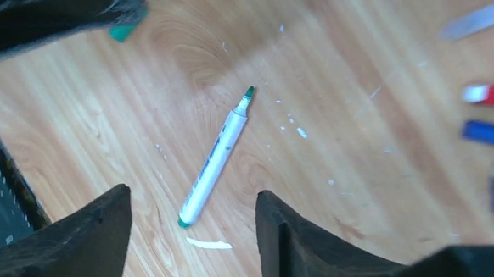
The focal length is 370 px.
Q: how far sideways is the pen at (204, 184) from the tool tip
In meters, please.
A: Right by 0.004 metres
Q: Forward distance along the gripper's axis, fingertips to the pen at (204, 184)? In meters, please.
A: Approximately 0.067 metres
